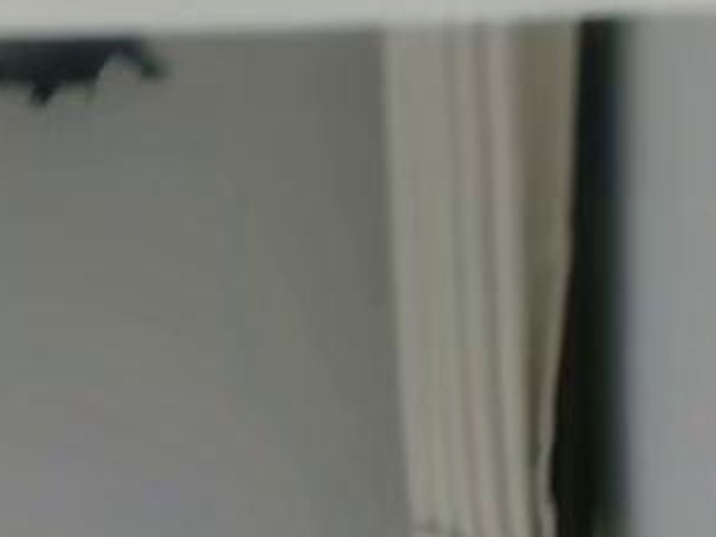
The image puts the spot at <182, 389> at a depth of 5.2 feet.
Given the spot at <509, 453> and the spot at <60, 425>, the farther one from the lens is the spot at <60, 425>.
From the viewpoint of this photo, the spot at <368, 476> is 5.1 feet away.
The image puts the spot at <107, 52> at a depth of 5.2 feet.
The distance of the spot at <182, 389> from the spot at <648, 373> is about 2.0 feet.
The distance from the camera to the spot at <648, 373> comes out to 3.8 feet.
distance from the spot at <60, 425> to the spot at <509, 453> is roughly 1.9 feet
